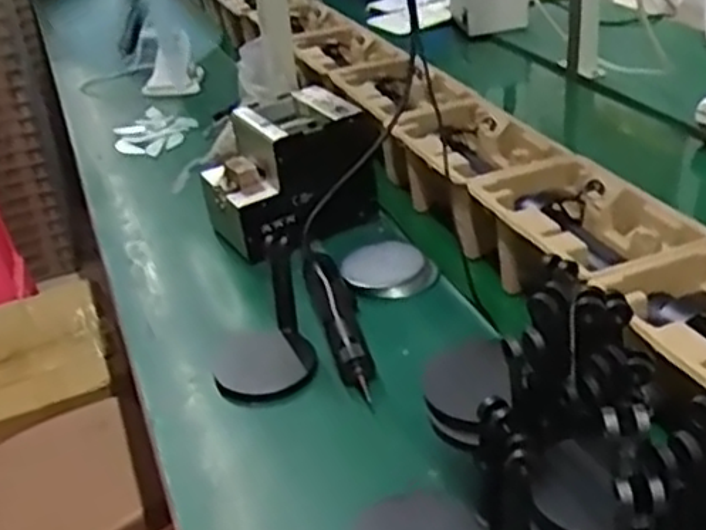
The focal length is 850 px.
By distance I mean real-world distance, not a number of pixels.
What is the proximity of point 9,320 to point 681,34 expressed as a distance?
150.0 centimetres

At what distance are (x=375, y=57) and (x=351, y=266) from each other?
49.9 centimetres

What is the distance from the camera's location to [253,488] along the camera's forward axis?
696mm

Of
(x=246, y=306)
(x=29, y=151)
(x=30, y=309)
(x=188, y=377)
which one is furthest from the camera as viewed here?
(x=29, y=151)

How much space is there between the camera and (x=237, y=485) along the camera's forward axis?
2.293ft

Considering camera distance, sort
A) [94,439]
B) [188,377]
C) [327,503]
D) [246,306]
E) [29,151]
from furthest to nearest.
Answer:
[29,151] > [94,439] > [246,306] > [188,377] > [327,503]

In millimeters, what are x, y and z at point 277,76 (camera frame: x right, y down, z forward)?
(-118, -296, 1335)

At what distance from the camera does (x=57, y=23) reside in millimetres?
2098

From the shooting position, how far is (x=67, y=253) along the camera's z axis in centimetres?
251.8

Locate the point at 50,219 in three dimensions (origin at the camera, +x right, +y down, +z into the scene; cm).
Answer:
(-89.3, -13.4, 251.3)

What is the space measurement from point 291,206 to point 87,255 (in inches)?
66.08

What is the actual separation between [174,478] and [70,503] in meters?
0.48

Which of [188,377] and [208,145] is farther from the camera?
[208,145]

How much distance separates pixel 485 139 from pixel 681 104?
53.0 cm

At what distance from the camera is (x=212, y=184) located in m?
1.06

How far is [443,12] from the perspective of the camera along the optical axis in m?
1.82

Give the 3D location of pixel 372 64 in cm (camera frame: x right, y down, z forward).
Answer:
(3.1, -30.9, 131.6)

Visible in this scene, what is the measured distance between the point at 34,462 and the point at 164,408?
1.679 ft

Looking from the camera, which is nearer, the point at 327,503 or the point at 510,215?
the point at 327,503

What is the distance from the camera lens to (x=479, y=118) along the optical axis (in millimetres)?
1115

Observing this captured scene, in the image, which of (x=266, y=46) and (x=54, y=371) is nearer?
(x=266, y=46)

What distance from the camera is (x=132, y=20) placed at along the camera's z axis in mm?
1669

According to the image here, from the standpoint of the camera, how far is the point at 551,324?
0.55 meters
